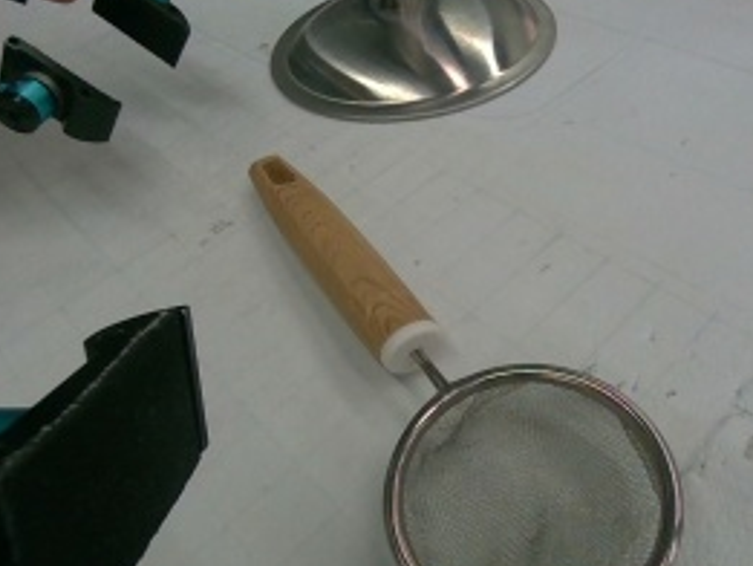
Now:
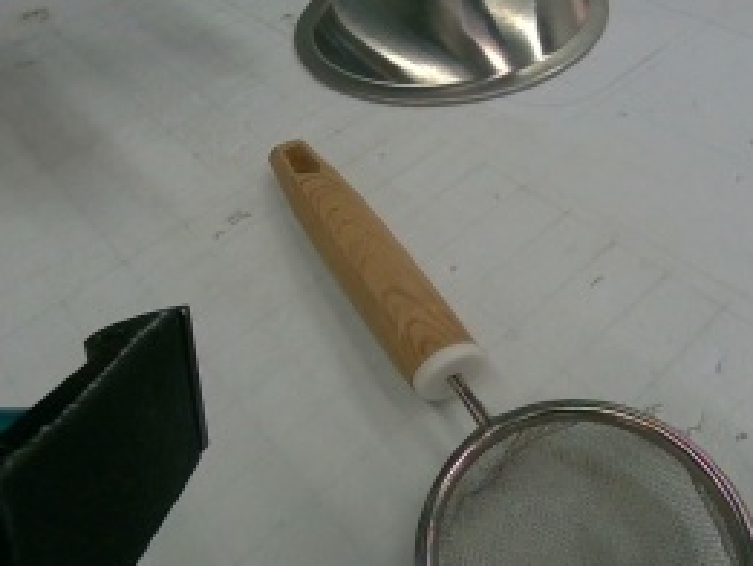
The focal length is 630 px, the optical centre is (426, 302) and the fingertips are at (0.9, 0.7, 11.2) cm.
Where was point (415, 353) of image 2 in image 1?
[381, 331]
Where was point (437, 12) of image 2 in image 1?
[401, 37]
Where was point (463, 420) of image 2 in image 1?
[425, 390]
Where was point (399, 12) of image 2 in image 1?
[367, 39]
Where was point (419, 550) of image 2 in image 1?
[387, 499]
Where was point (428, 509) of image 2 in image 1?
[394, 464]
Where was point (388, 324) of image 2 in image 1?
[356, 309]
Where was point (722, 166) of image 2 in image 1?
[657, 164]
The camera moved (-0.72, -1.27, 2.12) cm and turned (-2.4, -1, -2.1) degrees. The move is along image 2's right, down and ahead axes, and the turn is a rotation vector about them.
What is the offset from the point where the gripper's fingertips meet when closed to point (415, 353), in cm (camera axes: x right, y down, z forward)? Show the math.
Match in image 1: (381, 331)
Lens distortion: small
Without the rotation = (381, 331) rotated by (2.4, 1, 2.1) degrees = (392, 303)
Parallax in y = 303 - 353 = -50 px
Pixels from centre = 303 - 302 = 1 px
Depth = (focal length * move down - pixels from centre * move ahead) / parallax = (630 * (-1.27) - 1 * 2.12) / (-50) = (-800.1 - 2.12) / (-50) = -802.22 / (-50) = 16.0 cm
Right of the camera = (x - centre x) * depth / focal length = (415 - 426) * 16.0 / 630 = -0.3 cm
Down from the camera = (y - centre y) * depth / focal length = (353 - 302) * 16.0 / 630 = 1.3 cm
From the fingertips = (right, down, depth) - fingertips = (-0.3, 1.3, 16.0) - (0.9, 0.7, 11.2) = (-1.2, 0.6, 4.8) cm
Is that point where the fingertips would close? no
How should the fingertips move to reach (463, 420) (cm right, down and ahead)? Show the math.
Match in image 1: (425, 390)
Lens distortion: small
Without the rotation = (425, 390) rotated by (2.4, 1, 2.1) degrees = (433, 363)
Parallax in y = 363 - 420 = -57 px
Pixels from centre = 363 - 302 = 61 px
Depth = (focal length * move down - pixels from centre * move ahead) / parallax = (630 * (-1.27) - 61 * 2.12) / (-57) = (-800.1 - 129.32) / (-57) = -929.42 / (-57) = 16.3 cm
Right of the camera = (x - centre x) * depth / focal length = (463 - 426) * 16.3 / 630 = 1.0 cm
Down from the camera = (y - centre y) * depth / focal length = (420 - 302) * 16.3 / 630 = 3.1 cm
From the fingertips = (right, down, depth) - fingertips = (1.0, 3.1, 16.3) - (0.9, 0.7, 11.2) = (0.1, 2.4, 5.1) cm
Is that point where the fingertips would close? no
